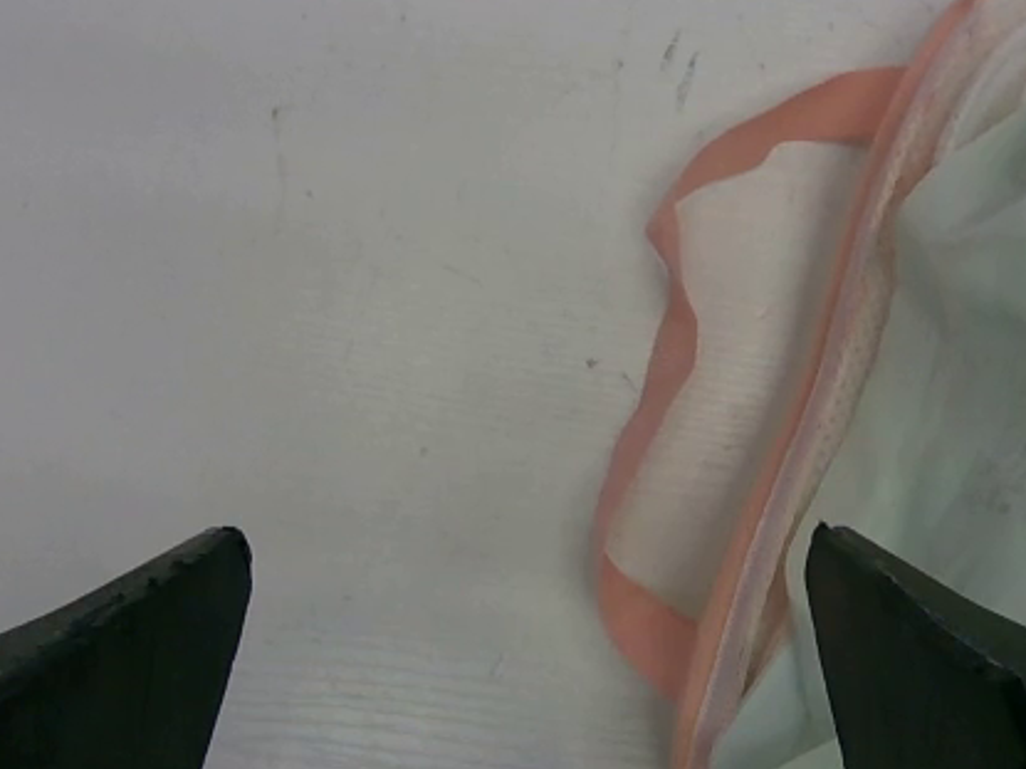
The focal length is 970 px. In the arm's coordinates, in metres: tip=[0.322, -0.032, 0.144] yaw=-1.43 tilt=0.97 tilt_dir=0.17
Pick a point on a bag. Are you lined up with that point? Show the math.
Bag: pixel (757, 379)
Spot straight below the gripper: (578, 528)
Error right in the picture ≈ 0.053 m
Error up in the picture ≈ 0.043 m
Picture right, in the arm's axes = (cos(yaw), sin(yaw)) = (cos(-1.43), sin(-1.43)) = (0.140, -0.990)
Picture up, in the arm's axes = (-sin(yaw), cos(yaw)) = (0.990, 0.140)
Move = error right * picture right + error up * picture up = 0.053 * (0.140, -0.990) + 0.043 * (0.990, 0.140) = (0.050, -0.046) m
Goal = tip + move = (0.322, -0.032) + (0.050, -0.046) = (0.372, -0.078) m
Length of the move = sqrt(0.050^2 + (-0.046)^2) = 0.068 m
Lined up (within 0.02 m)? 0.068 >= 0.02, so no
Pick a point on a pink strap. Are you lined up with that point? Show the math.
Pink strap: pixel (834, 112)
Spot straight below the gripper: (578, 528)
Error right in the picture ≈ 0.077 m
Error up in the picture ≈ 0.123 m
Picture right, in the arm's axes = (cos(yaw), sin(yaw)) = (cos(-1.43), sin(-1.43)) = (0.140, -0.990)
Picture up, in the arm's axes = (-sin(yaw), cos(yaw)) = (0.990, 0.140)
Move = error right * picture right + error up * picture up = 0.077 * (0.140, -0.990) + 0.123 * (0.990, 0.140) = (0.133, -0.059) m
Goal = tip + move = (0.322, -0.032) + (0.133, -0.059) = (0.455, -0.091) m
Length of the move = sqrt(0.133^2 + (-0.059)^2) = 0.145 m
Lined up (within 0.02 m)? 0.145 >= 0.02, so no
